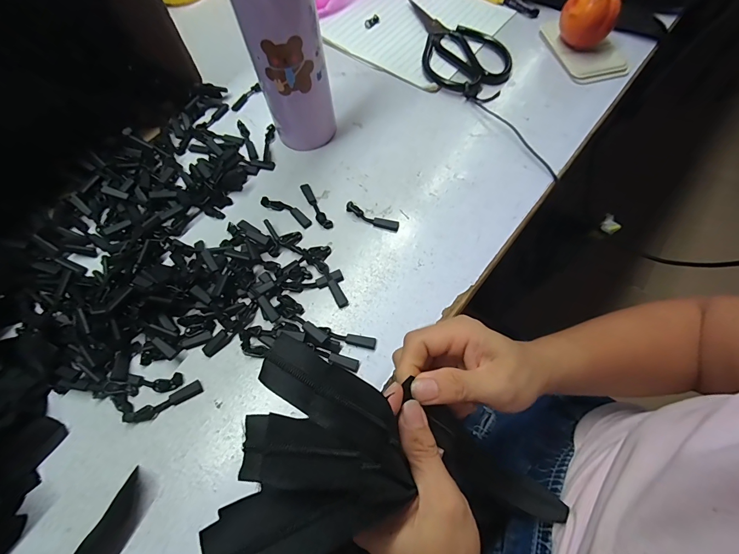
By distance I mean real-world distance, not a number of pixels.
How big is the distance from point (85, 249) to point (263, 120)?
0.219m

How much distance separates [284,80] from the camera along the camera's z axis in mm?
301

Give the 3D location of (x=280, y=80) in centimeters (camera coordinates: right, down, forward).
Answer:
(-7.6, -16.9, 30.1)

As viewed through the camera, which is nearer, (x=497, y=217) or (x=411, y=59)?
(x=497, y=217)

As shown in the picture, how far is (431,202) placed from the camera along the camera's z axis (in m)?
0.341

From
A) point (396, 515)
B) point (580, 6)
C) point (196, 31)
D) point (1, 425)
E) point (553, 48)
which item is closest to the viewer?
point (396, 515)

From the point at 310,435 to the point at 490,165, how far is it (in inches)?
12.26

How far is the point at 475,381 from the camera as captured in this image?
8.37 inches

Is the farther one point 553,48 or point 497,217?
point 553,48

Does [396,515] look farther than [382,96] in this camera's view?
No

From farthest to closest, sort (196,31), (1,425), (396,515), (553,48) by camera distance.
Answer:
(196,31)
(553,48)
(1,425)
(396,515)

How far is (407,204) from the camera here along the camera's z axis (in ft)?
1.112

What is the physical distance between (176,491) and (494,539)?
0.249 meters

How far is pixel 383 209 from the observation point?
0.338 meters

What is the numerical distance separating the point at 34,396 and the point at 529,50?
23.39 inches

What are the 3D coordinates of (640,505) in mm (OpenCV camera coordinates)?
(141, 119, 182)

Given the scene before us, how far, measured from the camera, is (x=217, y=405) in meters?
0.270

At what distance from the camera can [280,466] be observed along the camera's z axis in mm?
132

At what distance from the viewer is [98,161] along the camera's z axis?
13.56 inches

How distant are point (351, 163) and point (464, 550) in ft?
1.061

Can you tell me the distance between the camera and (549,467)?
302 mm

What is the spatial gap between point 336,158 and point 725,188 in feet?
5.100

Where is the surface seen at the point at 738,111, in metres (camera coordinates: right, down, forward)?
(1.493, -0.671, 1.419)
